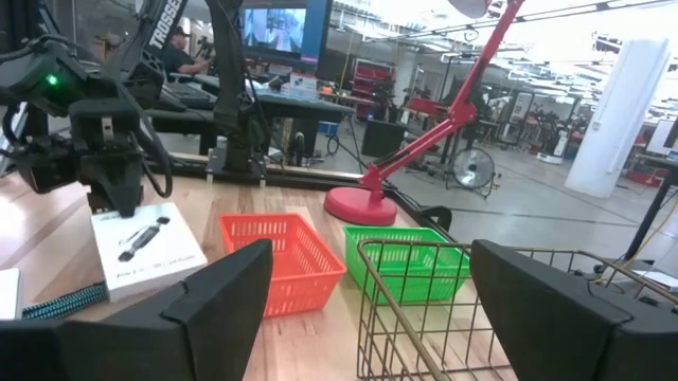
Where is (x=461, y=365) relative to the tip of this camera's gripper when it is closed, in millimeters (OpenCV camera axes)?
(112, 157, 239)

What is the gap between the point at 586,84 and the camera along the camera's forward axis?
439.4cm

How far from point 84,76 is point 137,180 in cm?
14.4

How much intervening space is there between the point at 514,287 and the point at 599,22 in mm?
5427

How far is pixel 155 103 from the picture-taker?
19.18 inches

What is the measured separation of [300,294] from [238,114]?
0.426 meters

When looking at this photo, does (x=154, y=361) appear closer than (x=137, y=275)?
Yes

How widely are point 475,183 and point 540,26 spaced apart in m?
2.102

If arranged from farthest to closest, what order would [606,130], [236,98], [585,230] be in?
[606,130] → [585,230] → [236,98]

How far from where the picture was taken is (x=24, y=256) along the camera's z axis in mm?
373

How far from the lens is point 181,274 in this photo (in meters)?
0.325

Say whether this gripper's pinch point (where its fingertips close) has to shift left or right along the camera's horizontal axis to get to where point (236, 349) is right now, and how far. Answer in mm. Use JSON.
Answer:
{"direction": "left", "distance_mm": 35}

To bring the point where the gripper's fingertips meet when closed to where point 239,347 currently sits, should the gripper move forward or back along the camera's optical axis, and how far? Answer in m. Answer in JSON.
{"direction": "back", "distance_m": 0.027}

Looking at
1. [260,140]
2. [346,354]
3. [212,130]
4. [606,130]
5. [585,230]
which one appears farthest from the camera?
[606,130]

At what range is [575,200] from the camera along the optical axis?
4.328 meters

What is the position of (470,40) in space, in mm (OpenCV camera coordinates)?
(1648, -1930, 4326)

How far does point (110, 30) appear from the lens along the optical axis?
3.680 metres

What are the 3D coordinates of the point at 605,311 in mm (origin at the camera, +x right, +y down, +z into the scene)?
(48, 22, 62)

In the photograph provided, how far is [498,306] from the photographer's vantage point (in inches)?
3.59

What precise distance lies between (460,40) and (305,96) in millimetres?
3793

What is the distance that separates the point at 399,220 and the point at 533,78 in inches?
188.57

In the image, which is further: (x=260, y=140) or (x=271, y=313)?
(x=260, y=140)

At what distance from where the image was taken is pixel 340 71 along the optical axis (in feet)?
14.291

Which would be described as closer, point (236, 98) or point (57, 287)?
point (57, 287)

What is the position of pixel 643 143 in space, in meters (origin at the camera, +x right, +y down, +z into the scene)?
(3.794, -0.624, 4.265)

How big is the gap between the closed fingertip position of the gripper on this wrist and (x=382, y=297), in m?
0.326

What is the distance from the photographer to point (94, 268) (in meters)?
0.377
